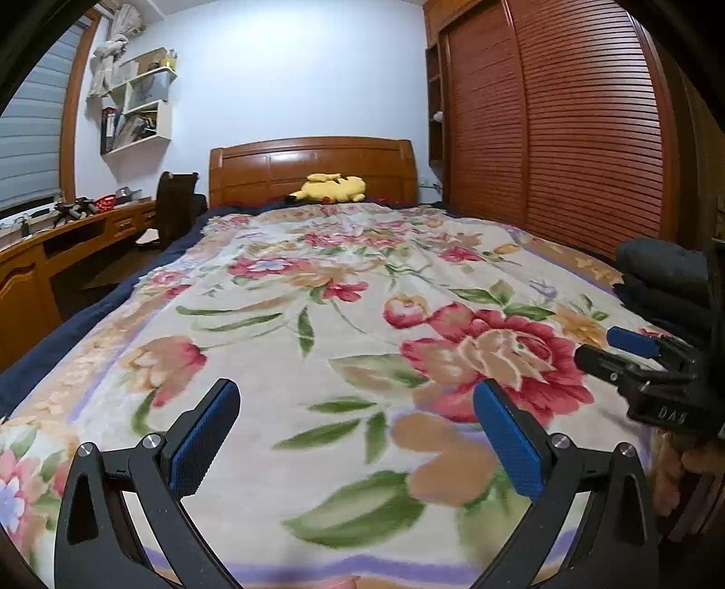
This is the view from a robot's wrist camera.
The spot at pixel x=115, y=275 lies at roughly nine hundred fourteen millimetres from the camera.
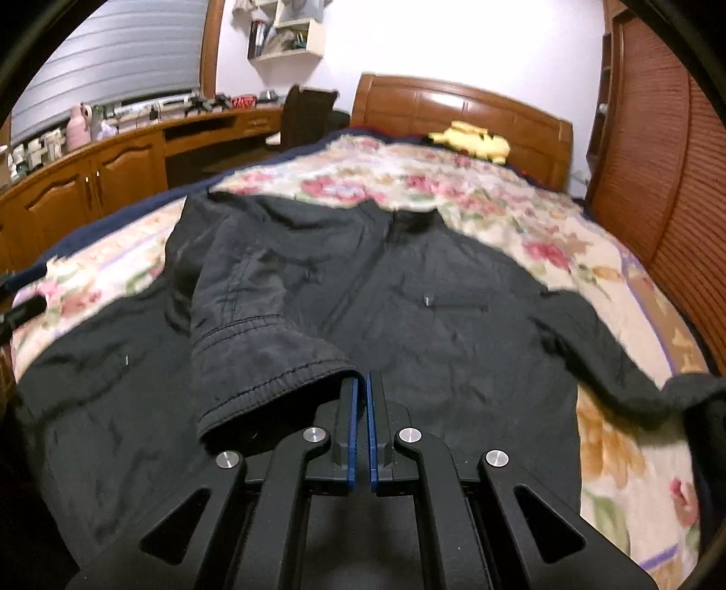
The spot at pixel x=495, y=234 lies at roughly five hundred ninety millimetres from the camera.
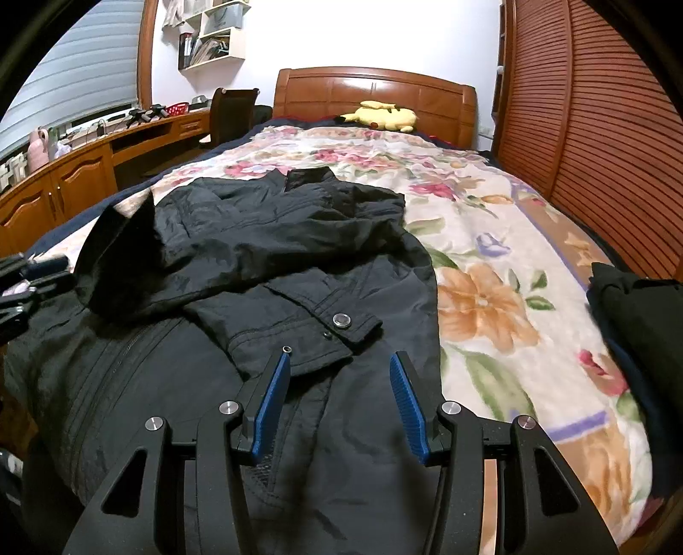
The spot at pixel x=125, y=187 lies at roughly one thousand five millimetres from the camera.
